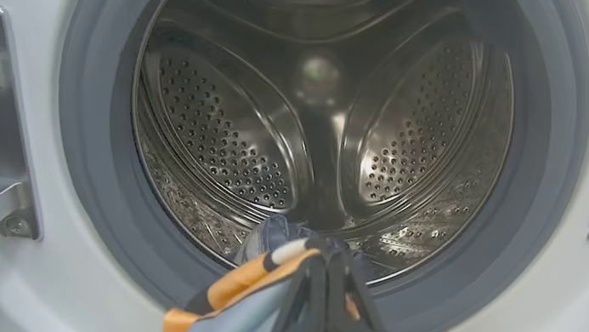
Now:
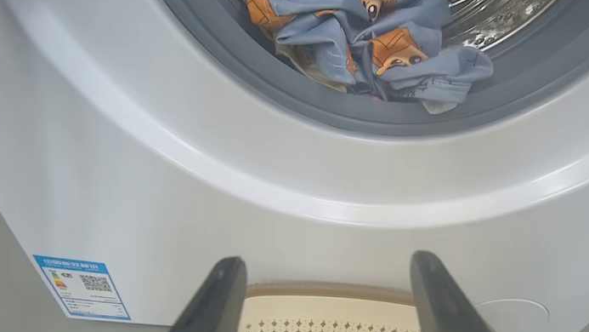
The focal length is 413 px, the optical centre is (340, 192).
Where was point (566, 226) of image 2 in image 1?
out of view
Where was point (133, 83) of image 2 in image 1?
[86, 327]
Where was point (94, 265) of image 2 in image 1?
out of view
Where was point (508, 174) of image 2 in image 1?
out of view
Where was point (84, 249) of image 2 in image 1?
out of view
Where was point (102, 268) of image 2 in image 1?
out of view
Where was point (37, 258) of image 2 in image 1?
out of view
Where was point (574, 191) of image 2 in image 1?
out of view
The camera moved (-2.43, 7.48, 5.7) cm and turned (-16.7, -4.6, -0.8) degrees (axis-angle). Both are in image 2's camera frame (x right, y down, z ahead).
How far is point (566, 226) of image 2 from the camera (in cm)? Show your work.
Match in image 1: out of view, so can't triangulate
Depth ≈ 33.4 cm
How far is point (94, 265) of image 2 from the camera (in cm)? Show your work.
Match in image 1: out of view, so can't triangulate
Depth ≈ 36.2 cm
